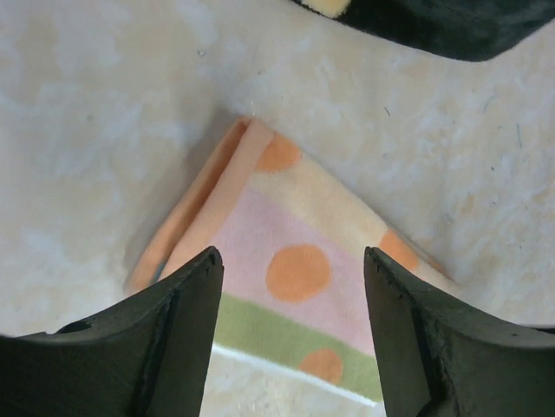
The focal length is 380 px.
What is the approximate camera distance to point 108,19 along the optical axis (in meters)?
0.171

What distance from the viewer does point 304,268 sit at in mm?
240

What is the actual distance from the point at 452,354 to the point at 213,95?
0.564 ft

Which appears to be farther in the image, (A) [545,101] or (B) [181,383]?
(A) [545,101]

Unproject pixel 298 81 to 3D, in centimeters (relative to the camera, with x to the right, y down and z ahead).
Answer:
(1.2, -7.4, 21.7)

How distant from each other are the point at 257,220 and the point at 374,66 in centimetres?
12.3

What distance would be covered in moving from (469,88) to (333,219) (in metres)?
0.151

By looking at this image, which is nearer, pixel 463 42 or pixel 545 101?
pixel 463 42

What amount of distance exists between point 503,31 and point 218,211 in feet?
0.639

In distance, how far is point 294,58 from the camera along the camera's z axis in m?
0.212

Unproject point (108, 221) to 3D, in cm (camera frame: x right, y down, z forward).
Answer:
(-8.7, 0.7, 19.7)

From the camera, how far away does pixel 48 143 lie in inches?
6.92

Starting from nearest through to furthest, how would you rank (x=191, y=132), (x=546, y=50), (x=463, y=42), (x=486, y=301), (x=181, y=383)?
(x=181, y=383), (x=191, y=132), (x=463, y=42), (x=546, y=50), (x=486, y=301)

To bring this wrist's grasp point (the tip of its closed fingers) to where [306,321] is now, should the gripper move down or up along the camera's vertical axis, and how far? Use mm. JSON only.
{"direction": "down", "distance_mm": 58}

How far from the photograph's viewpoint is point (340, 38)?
0.220 metres

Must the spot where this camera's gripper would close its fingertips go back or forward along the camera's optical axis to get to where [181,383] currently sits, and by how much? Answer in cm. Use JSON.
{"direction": "back", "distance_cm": 5.3}

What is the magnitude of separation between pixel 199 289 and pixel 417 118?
21.3cm

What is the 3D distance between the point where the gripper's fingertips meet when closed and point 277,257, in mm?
82

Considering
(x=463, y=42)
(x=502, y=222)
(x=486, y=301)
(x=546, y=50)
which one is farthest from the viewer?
(x=486, y=301)

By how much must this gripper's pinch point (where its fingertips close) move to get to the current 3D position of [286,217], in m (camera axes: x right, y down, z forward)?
(0.000, -0.014, 0.076)

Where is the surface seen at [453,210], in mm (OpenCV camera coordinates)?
(149, 2, 308)

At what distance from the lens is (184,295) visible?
98 mm

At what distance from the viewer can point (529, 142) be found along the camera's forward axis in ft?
1.066

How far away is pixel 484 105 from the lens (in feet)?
0.943

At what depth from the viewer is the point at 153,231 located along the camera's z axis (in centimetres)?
20.9

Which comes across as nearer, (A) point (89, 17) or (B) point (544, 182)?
(A) point (89, 17)

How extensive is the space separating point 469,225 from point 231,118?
236 millimetres
